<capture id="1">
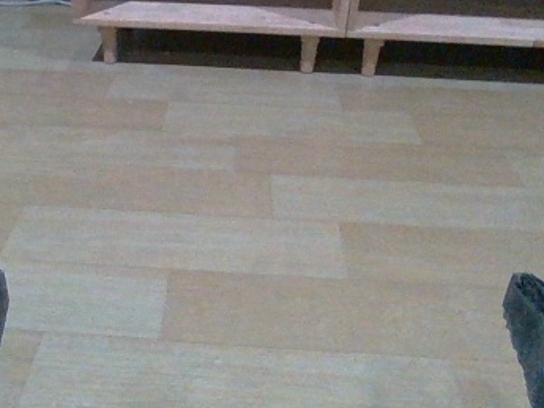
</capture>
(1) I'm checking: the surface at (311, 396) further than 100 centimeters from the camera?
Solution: no
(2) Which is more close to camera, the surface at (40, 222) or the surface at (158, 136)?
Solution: the surface at (40, 222)
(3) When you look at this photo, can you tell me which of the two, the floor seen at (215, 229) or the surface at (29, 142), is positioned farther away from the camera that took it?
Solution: the surface at (29, 142)
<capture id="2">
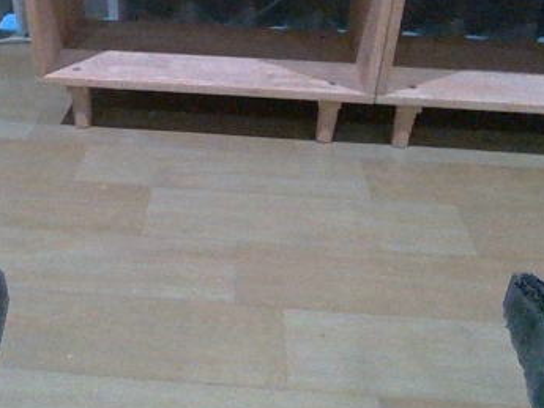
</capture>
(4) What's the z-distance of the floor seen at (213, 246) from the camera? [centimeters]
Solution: ~91.7 centimeters
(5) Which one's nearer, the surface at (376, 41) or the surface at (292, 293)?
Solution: the surface at (292, 293)
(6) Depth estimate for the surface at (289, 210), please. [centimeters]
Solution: ~100.1 centimeters
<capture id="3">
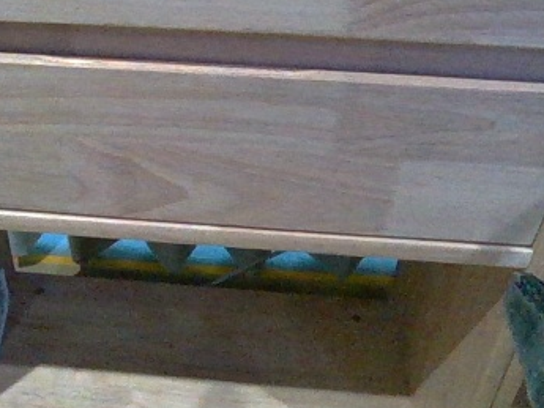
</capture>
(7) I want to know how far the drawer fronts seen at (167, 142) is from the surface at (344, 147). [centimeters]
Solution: ~12.3 centimeters
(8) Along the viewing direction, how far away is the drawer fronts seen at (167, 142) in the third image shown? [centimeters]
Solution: ~44.0 centimeters
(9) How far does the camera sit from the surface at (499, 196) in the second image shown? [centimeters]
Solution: ~108.0 centimeters
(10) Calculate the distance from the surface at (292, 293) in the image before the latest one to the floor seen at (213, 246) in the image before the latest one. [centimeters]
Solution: ~13.9 centimeters
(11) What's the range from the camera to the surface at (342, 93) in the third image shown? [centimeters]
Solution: ~41.6 centimeters
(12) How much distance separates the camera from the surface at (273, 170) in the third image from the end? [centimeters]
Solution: ~109.4 centimeters
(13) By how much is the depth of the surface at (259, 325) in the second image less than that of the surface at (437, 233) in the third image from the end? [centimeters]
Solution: 18.4 centimeters
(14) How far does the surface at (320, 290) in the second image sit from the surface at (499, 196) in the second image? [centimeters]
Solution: ~39.5 centimeters
